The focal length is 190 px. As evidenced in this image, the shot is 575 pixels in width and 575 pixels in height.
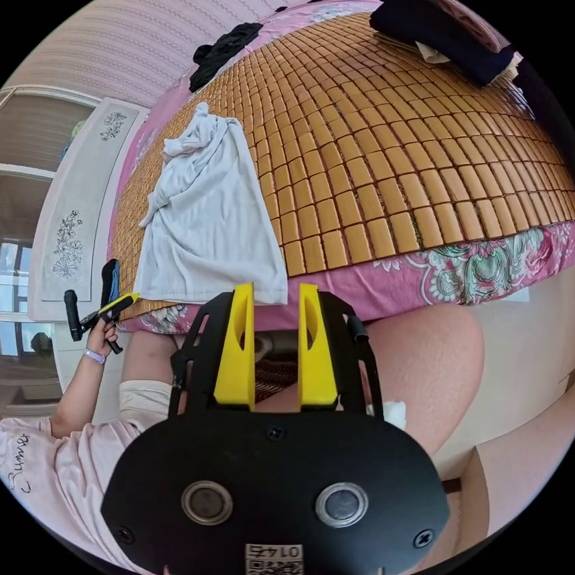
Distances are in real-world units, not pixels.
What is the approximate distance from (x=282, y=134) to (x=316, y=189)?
12.5cm

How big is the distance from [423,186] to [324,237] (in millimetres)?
117

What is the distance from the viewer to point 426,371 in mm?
115

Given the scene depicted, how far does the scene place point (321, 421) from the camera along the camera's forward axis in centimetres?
4.7

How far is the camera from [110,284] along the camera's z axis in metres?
0.582

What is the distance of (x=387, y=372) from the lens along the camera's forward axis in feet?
0.444

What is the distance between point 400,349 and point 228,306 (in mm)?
148

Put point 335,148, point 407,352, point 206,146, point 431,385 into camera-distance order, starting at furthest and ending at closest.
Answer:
1. point 206,146
2. point 335,148
3. point 407,352
4. point 431,385

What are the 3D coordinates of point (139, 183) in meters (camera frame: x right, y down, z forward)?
(-0.637, -0.457, 0.582)

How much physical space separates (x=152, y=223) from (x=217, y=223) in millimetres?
281

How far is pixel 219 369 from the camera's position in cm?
6.6

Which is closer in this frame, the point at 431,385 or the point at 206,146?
the point at 431,385

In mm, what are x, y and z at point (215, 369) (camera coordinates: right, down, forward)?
(-27, 32, 66)

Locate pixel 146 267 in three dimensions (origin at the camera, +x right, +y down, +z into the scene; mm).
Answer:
(-369, -52, 405)

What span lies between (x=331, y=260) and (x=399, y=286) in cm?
7.4

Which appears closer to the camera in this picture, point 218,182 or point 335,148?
point 335,148

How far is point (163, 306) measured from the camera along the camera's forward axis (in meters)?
0.348

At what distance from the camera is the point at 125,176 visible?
783mm

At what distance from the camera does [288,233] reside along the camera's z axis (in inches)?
8.34

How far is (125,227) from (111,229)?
1.318 feet

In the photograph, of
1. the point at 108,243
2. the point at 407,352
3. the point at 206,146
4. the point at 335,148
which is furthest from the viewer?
the point at 108,243

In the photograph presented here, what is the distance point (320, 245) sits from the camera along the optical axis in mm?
191

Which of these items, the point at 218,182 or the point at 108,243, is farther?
the point at 108,243
